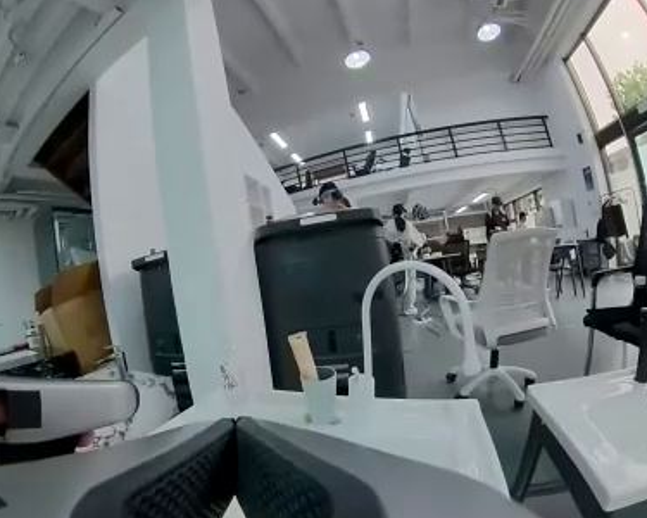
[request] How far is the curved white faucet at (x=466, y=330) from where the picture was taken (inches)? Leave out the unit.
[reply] 15.4
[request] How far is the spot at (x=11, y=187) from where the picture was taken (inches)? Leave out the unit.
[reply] 60.1
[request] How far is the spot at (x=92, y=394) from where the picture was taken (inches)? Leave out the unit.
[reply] 3.5
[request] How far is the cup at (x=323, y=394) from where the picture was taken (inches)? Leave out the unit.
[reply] 21.0
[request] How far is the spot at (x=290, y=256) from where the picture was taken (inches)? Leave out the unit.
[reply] 37.9
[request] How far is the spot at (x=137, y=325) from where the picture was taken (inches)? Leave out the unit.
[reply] 46.2
